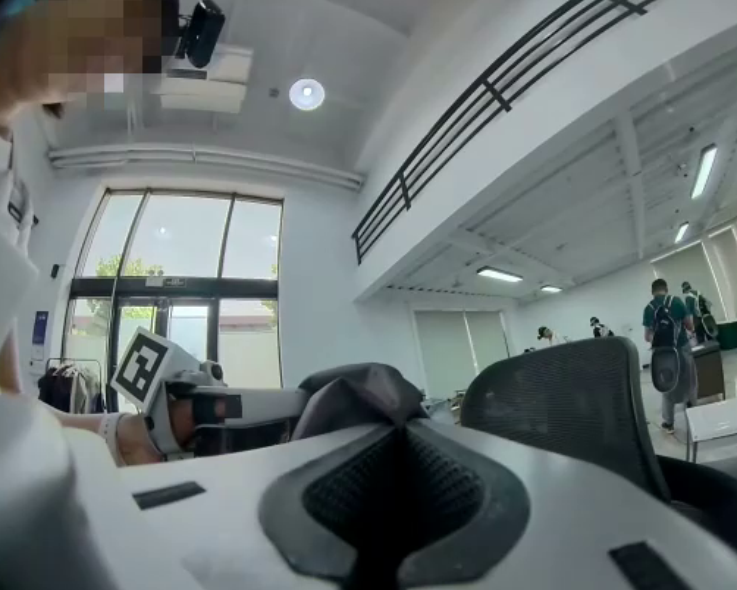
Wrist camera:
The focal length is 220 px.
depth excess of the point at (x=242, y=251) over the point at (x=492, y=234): 1.05 m
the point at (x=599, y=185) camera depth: 1.52 m
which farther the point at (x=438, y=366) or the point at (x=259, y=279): The point at (x=438, y=366)
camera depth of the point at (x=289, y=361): 3.13 m
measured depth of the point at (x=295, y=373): 3.10 m
